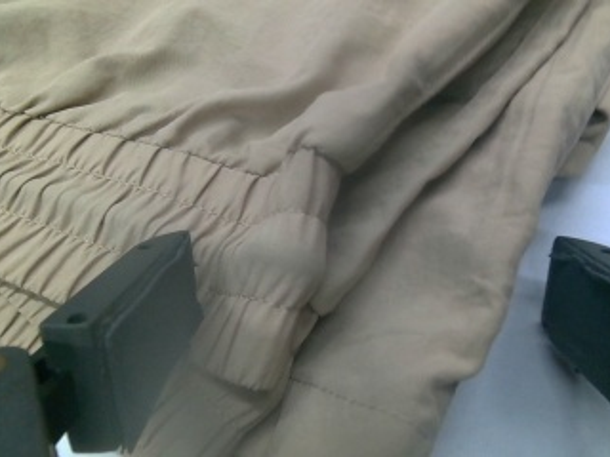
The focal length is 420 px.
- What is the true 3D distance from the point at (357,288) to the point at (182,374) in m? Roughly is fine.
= 0.04
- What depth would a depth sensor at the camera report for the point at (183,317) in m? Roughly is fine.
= 0.09
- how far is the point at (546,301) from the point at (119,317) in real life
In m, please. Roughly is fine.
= 0.08
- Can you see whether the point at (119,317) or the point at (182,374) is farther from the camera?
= point at (182,374)
